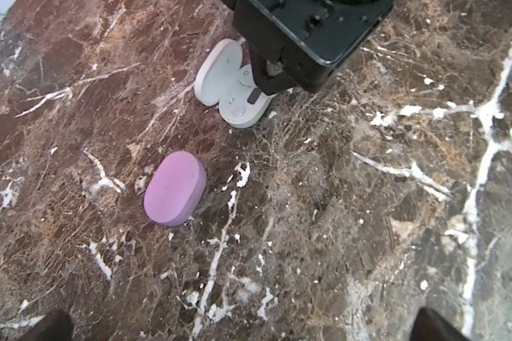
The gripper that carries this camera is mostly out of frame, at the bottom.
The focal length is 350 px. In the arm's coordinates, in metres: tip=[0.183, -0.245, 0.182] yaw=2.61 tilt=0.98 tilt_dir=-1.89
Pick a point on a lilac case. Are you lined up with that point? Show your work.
Lilac case: pixel (177, 185)
Spot straight below the gripper: (309, 324)
Offset right in the image ≈ -0.094 m
Offset up in the image ≈ 0.095 m
Image right, in the arm's axes = (cos(yaw), sin(yaw)) = (cos(2.61), sin(2.61)) = (-0.862, 0.507)
Image up, in the arm's axes = (-sin(yaw), cos(yaw)) = (-0.507, -0.862)
Move = offset right × image right + offset up × image up = -0.094 × (-0.862, 0.507) + 0.095 × (-0.507, -0.862) = (0.033, -0.130) m
Target = tip + move = (0.183, -0.245) + (0.033, -0.130) = (0.216, -0.375) m
Distance to move = √(0.033² + (-0.130)²) = 0.134 m
Lined up (within 0.02 m)? 0.134 ≥ 0.02, so no
